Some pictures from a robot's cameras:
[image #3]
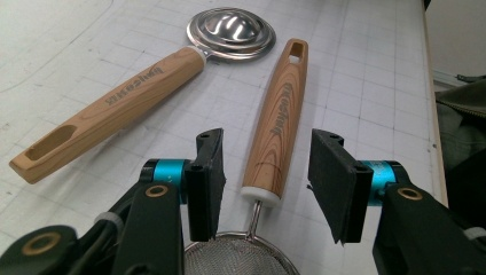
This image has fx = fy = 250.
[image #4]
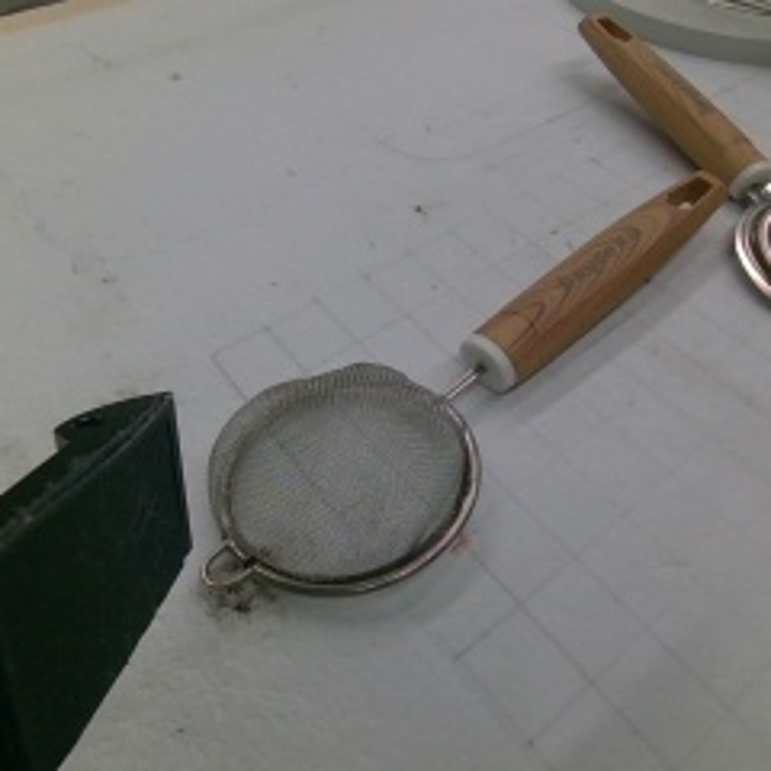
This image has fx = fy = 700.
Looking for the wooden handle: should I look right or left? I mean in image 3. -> left
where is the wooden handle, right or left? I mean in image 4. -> right
